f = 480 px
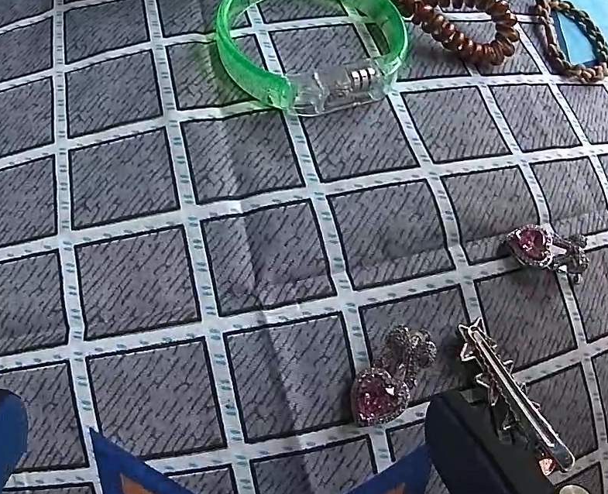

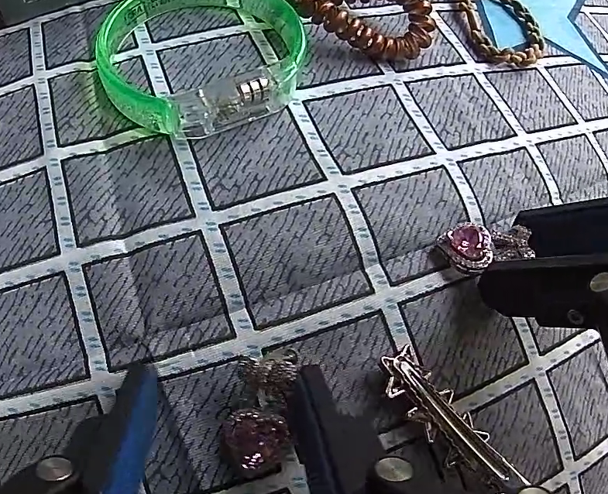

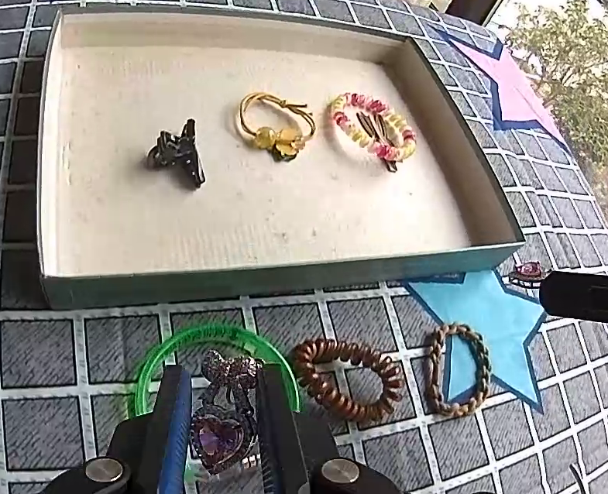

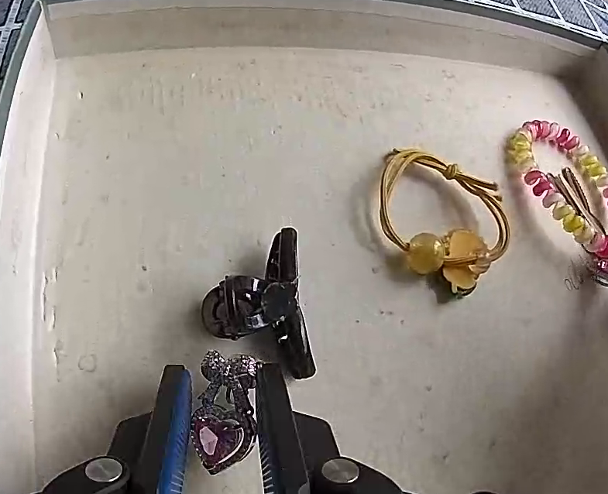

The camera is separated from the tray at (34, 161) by 143 millimeters.
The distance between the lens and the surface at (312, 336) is 145 millimeters.
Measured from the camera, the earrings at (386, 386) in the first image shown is 140 millimeters away.
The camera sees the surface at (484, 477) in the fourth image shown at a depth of 138 millimeters.
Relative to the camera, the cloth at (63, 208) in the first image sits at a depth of 148 millimeters.
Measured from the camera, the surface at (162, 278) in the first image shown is 145 millimeters away.
